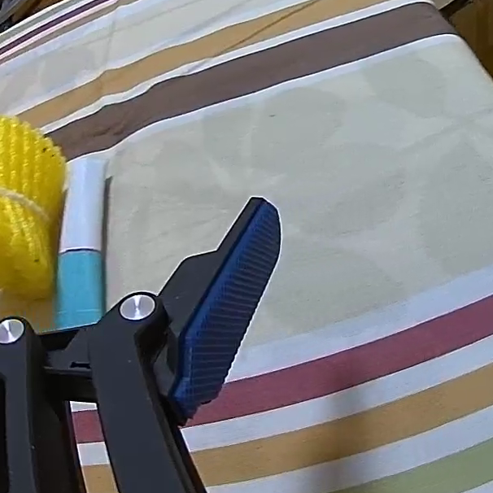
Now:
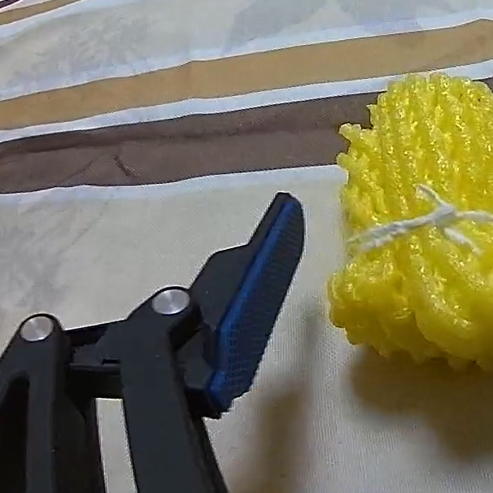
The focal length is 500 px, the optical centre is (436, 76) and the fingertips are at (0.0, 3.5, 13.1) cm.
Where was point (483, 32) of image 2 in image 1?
[104, 80]
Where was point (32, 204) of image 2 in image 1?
out of view
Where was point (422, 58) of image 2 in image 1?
[67, 108]
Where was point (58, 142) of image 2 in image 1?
out of view
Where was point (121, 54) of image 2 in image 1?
out of view
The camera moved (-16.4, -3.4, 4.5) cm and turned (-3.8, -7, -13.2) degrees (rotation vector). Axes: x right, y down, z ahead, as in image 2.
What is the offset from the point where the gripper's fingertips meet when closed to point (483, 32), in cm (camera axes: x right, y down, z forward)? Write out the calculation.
Same point in image 1: (104, 80)
Lens distortion: too large to triangulate
Estimated depth ≈ 20.3 cm
Right of the camera = (x − centre x) × depth ÷ focal length = (483 − 436) × 20.3 ÷ 500 = 1.9 cm
Down from the camera = (y − centre y) × depth ÷ focal length = (32 − 76) × 20.3 ÷ 500 = -1.8 cm
Offset = (right, down, depth) − fingertips = (1.9, -1.8, 20.3) − (0.0, 3.5, 13.1) = (1.9, -5.3, 7.2) cm
Between the fingers? no
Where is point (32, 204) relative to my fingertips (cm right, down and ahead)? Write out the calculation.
Same point in image 1: out of view, so can't triangulate
Estimated depth ≈ 14.3 cm
Right of the camera ≈ -15.8 cm
Down from the camera ≈ 5.0 cm
Offset = (right, down, depth) − fingertips = (-15.8, 5.0, 14.3) − (0.0, 3.5, 13.1) = (-15.8, 1.5, 1.2) cm
Between the fingers? no
